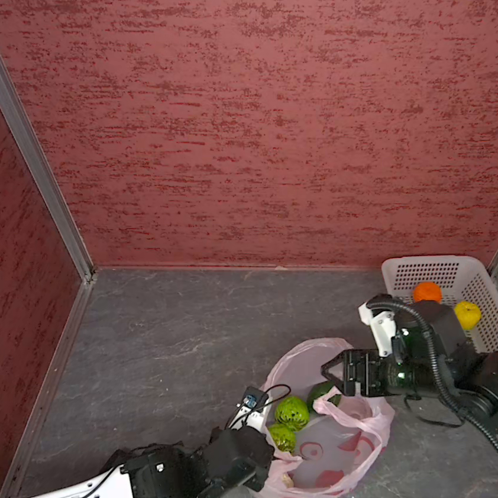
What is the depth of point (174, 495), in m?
0.493
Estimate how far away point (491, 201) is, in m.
1.101
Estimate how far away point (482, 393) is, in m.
0.462
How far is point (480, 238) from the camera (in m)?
1.195
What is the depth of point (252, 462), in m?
0.520
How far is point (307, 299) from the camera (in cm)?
117.7
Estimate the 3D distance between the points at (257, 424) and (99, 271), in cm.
82.8
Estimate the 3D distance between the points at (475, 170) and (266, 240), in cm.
54.9
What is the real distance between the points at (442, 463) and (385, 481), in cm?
13.0
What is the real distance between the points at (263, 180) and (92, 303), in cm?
56.5
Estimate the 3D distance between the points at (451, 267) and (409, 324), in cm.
71.7
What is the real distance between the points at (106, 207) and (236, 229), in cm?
34.1
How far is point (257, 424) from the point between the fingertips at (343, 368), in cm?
16.7
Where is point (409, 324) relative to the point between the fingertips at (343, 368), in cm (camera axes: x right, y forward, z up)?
4.8, -18.9, 7.7
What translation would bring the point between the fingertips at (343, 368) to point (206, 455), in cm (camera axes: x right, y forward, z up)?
-19.7, -16.1, -8.7
